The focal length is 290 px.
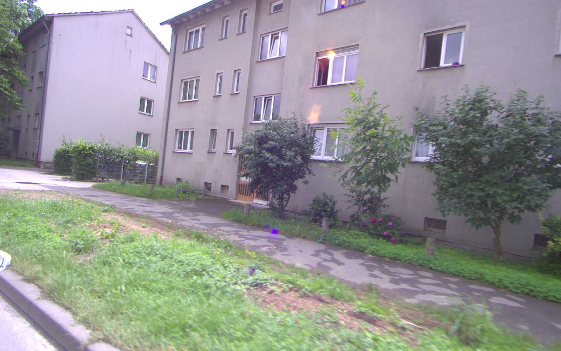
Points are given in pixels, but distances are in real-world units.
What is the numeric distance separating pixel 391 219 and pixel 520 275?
270 cm

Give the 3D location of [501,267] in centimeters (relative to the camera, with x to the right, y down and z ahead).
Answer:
(457, 168, 600)

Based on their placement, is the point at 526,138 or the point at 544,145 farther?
the point at 544,145

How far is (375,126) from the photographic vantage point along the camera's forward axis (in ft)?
22.4

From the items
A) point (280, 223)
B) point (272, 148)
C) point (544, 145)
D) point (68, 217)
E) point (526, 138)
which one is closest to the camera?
point (526, 138)

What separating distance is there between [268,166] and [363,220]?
122 inches

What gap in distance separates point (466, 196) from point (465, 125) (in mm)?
1313

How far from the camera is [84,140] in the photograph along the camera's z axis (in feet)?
62.0

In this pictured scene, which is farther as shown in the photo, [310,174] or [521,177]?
[310,174]

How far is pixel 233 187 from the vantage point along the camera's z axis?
12.8 meters

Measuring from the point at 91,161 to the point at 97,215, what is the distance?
11128 mm

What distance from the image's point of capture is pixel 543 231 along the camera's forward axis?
6044mm

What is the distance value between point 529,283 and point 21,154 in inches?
1170

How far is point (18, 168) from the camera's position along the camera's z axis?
699 inches

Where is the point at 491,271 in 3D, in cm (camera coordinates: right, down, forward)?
(398, 159, 546)

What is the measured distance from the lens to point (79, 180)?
50.0 ft

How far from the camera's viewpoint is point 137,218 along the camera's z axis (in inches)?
286

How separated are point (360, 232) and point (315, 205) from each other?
1505 mm

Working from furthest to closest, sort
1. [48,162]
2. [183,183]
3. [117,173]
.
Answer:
[48,162] > [117,173] > [183,183]

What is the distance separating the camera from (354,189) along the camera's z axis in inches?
319

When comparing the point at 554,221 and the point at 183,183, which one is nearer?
the point at 554,221

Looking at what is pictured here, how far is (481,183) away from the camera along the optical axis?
5558 millimetres

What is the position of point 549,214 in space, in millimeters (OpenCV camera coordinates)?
(6142, 679, 6617)
